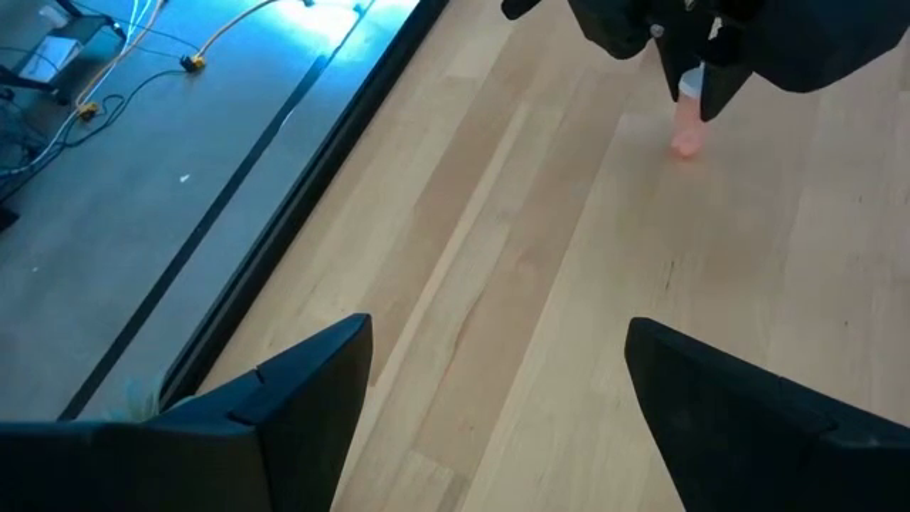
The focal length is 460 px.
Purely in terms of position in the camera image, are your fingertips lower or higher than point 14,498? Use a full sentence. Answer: In the camera image, the fingertips appear higher than point 14,498.
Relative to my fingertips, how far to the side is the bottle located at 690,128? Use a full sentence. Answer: Relative to the jaws, the side-to-side position of the bottle located at 690,128 is 0.164 metres right.
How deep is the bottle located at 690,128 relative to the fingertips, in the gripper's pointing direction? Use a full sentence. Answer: Counting only the direction the gripper points, the bottle located at 690,128 is ahead of the jaw tips by 0.263 metres.
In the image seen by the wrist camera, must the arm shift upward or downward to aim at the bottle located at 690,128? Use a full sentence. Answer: For the jaws to point directly at the bottle located at 690,128, the camera frame direction is up.
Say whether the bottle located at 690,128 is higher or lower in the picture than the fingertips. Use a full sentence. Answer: The bottle located at 690,128 is higher in the picture.
